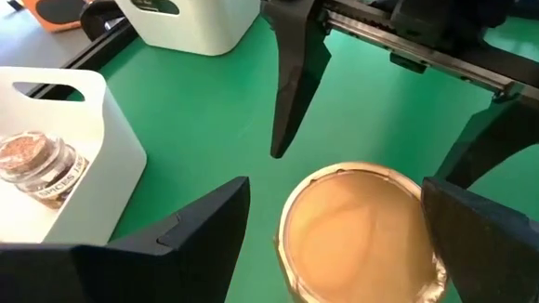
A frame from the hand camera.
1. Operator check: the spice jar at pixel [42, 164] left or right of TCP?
left
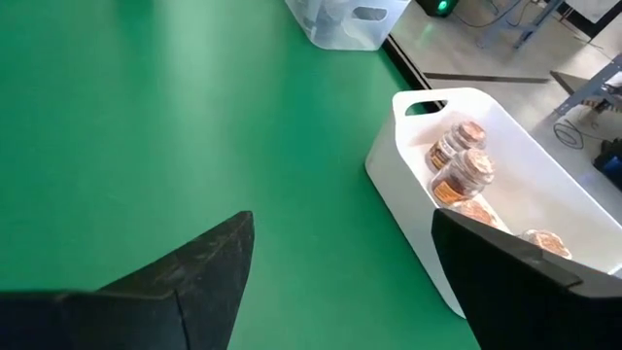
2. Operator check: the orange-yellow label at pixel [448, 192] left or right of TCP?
right
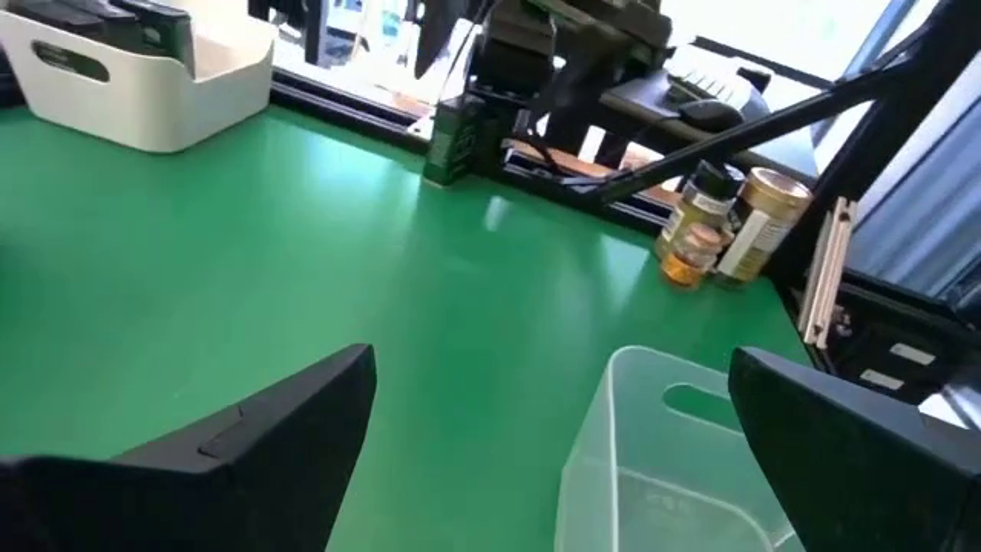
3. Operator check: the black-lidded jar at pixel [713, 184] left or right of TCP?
right
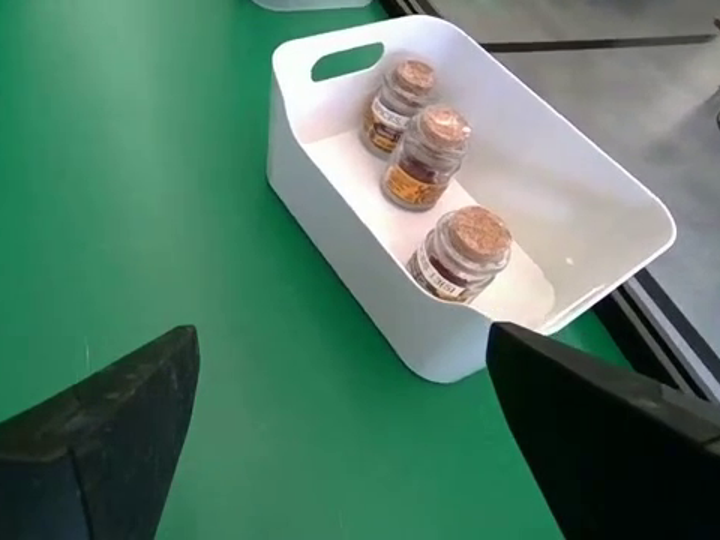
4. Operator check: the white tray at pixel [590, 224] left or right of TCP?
right
